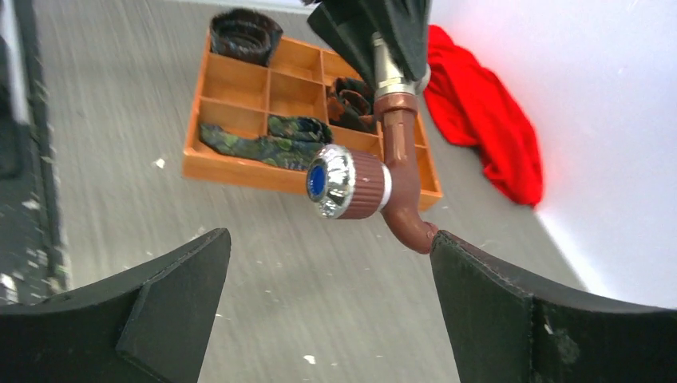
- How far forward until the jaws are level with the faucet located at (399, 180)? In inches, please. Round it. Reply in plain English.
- Measured along the approach axis, the fingertips are short of the faucet located at (399, 180) by 2 in.
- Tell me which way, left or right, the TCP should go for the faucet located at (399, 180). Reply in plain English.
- To grasp the faucet located at (399, 180), the jaws have to slide right.
